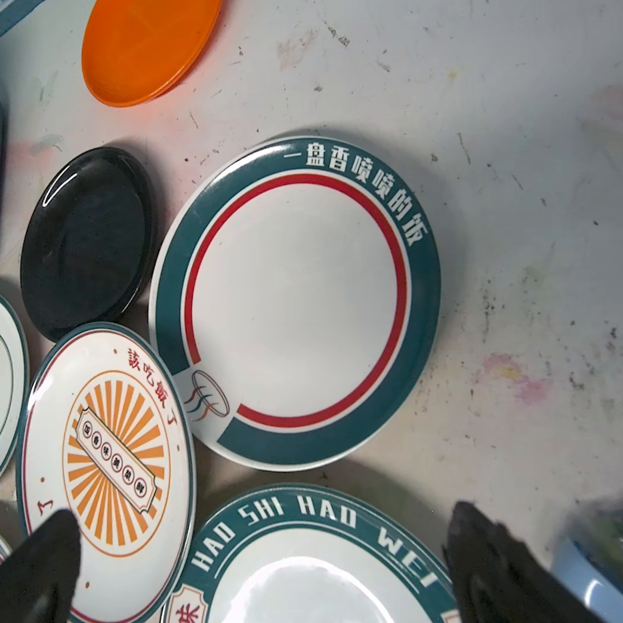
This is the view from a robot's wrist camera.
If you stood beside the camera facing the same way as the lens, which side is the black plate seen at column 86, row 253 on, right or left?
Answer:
left
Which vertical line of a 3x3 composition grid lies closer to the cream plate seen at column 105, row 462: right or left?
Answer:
left
